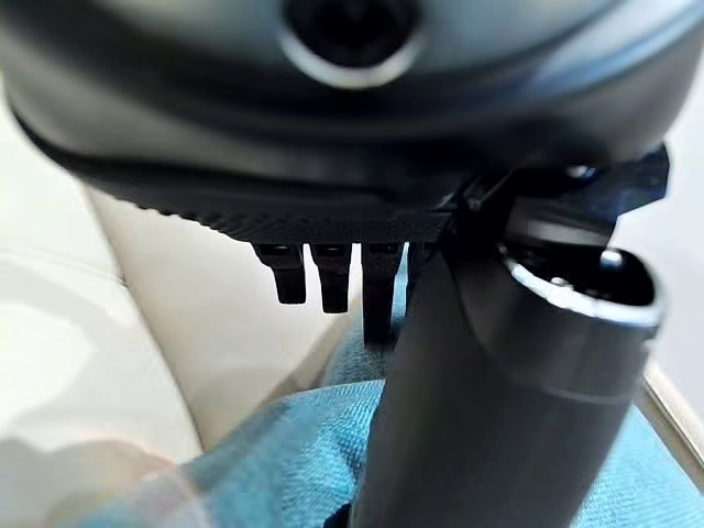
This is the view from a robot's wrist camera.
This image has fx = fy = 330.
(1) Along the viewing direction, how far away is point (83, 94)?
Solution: 4.9 cm
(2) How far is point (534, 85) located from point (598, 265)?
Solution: 3.6 cm
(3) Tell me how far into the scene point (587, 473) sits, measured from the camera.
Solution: 6.9 cm
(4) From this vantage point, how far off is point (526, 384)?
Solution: 6.2 cm
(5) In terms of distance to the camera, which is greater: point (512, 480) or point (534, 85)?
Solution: Point (512, 480)
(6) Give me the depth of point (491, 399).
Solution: 6.6 cm
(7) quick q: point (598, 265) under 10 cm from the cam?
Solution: Yes
